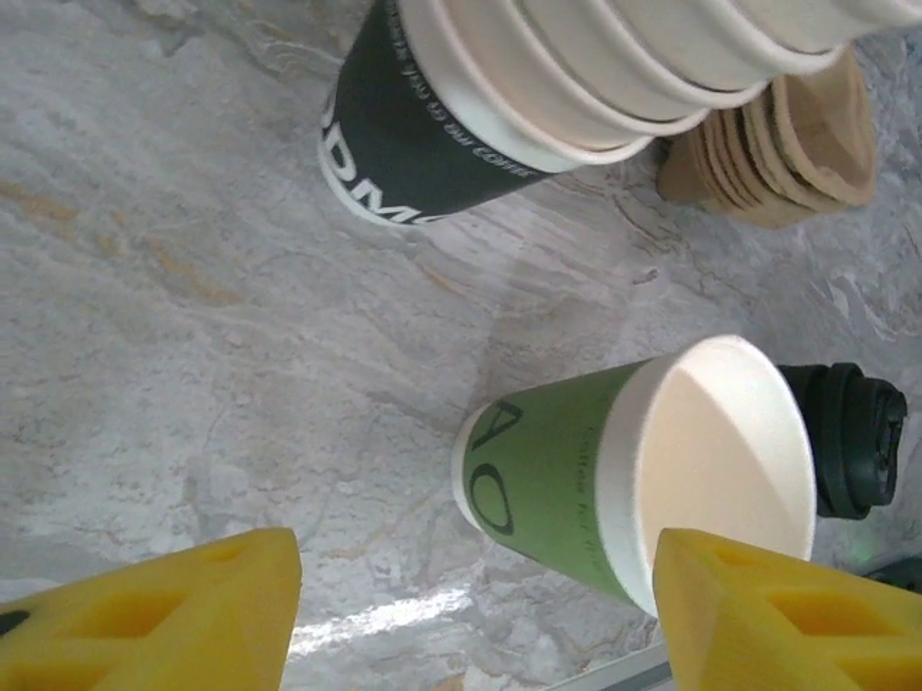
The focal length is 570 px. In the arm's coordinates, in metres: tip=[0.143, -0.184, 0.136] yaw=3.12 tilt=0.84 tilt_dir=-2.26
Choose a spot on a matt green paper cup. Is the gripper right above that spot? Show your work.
Matt green paper cup: pixel (574, 468)
Going straight down, the gripper lands at: (270, 500)
Error right in the picture ≈ 0.063 m
Error up in the picture ≈ 0.011 m
Picture right, in the arm's axes = (cos(yaw), sin(yaw)) = (cos(3.12), sin(3.12)) = (-1.000, 0.022)
Picture up, in the arm's axes = (-sin(yaw), cos(yaw)) = (-0.022, -1.000)
Move = error right × picture right + error up × picture up = 0.063 × (-1.000, 0.022) + 0.011 × (-0.022, -1.000) = (-0.063, -0.010) m
Goal = tip + move = (0.143, -0.184) + (-0.063, -0.010) = (0.080, -0.194) m
Length of the move = √((-0.063)² + (-0.010)²) = 0.064 m
Lined up (within 0.02 m)? 0.064 ≥ 0.02, so no
